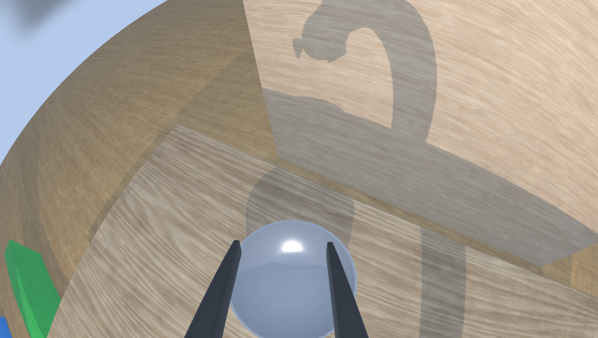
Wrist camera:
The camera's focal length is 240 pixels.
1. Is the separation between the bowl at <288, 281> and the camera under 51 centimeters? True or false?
True
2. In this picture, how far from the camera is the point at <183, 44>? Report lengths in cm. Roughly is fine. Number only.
202
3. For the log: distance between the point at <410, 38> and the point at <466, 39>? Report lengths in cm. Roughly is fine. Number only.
12
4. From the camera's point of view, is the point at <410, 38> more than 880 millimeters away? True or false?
False
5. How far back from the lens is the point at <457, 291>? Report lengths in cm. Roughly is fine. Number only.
29
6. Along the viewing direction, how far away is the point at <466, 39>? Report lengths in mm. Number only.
353
